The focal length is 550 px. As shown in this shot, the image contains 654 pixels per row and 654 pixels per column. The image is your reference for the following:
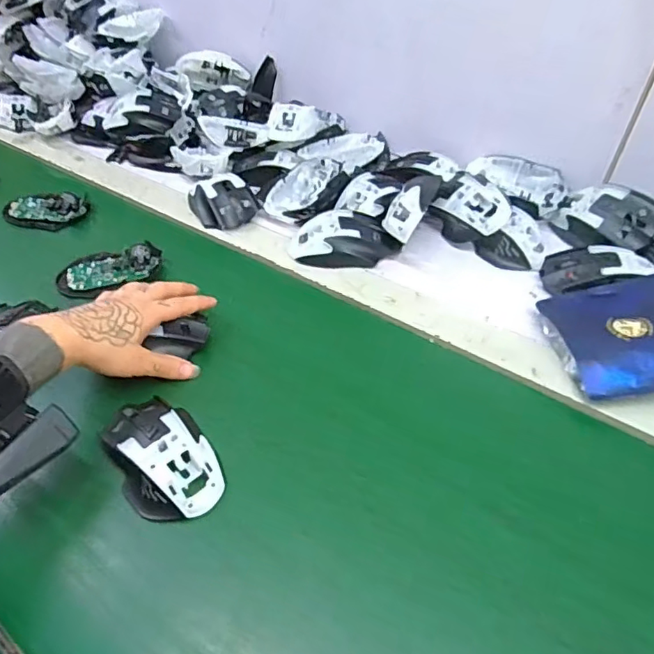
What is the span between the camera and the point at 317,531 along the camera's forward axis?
0.41 m

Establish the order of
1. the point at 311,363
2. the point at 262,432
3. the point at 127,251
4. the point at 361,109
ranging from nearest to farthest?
the point at 262,432, the point at 311,363, the point at 127,251, the point at 361,109

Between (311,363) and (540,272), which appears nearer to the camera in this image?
(311,363)

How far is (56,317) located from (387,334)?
30.1 centimetres

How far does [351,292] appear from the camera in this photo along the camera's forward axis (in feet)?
1.91

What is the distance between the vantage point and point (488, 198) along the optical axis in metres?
0.62

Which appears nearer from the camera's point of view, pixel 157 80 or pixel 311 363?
pixel 311 363

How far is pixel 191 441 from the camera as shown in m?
0.42

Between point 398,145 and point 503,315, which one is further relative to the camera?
point 398,145

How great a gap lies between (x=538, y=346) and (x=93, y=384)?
42.0 cm

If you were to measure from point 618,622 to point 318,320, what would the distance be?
0.33m

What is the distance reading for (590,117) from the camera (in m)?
0.63

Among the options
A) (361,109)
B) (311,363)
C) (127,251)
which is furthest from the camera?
(361,109)

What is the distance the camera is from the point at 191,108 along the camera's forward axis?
804 mm

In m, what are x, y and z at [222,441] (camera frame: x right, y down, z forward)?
(-0.089, 0.096, 0.451)

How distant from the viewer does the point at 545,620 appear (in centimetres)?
37.3

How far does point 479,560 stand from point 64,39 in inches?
37.23

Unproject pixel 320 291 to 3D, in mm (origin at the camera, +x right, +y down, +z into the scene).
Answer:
(-9, -38, 583)

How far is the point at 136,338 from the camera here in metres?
0.46

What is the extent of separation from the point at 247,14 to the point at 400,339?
1.841 feet

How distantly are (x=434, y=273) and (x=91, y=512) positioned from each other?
414mm

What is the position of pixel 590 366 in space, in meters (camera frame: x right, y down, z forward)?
(0.214, 0.032, 0.479)

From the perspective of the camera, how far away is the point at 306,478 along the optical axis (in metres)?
0.44
